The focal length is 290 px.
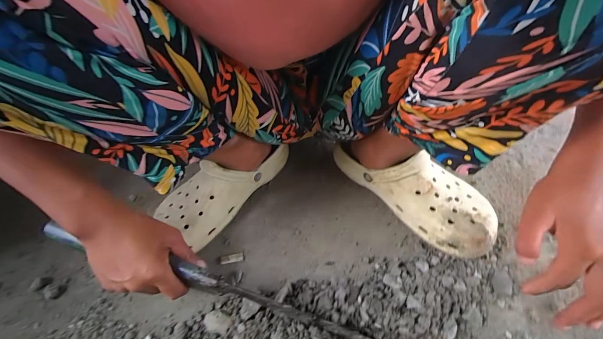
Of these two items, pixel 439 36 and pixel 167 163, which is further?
pixel 167 163

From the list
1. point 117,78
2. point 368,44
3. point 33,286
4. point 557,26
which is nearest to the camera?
point 557,26

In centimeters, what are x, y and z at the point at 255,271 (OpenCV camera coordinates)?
(-6.1, 13.7, 39.2)

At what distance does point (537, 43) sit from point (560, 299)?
1.084 ft

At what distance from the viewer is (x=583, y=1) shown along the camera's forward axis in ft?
0.450

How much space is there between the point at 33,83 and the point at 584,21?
0.291m

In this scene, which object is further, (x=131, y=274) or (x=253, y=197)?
(x=253, y=197)

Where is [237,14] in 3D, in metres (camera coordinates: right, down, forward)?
(-0.043, -0.105, 0.198)

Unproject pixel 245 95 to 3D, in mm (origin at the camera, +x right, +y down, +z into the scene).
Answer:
(-58, -76, 301)

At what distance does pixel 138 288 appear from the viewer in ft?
1.035

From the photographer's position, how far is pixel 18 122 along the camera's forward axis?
0.192m

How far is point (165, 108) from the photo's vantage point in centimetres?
23.2

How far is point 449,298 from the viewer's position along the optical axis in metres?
0.334

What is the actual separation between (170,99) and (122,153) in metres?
0.075

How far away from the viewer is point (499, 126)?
24.8 cm

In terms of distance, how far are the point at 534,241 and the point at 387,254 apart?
16.6 cm

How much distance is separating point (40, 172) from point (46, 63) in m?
0.198

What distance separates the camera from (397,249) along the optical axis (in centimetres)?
39.5

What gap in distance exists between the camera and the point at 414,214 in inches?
15.42

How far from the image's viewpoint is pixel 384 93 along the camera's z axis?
277 millimetres

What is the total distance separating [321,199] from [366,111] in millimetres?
198

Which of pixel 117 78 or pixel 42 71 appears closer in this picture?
pixel 42 71

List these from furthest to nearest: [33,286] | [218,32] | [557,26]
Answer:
[33,286], [218,32], [557,26]
